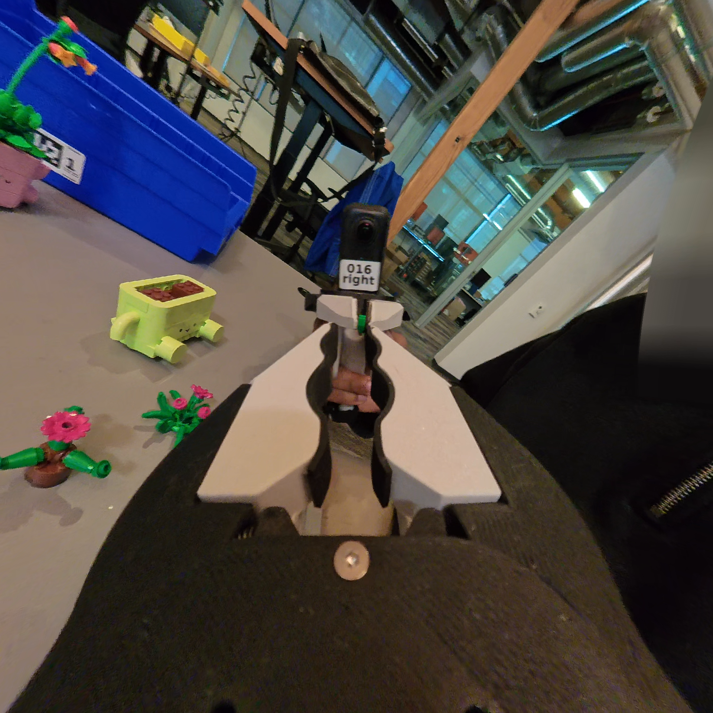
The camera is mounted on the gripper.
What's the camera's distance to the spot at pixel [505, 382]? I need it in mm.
354 mm

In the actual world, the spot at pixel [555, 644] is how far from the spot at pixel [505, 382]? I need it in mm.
346 mm

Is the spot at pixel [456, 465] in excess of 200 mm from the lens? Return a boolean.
false

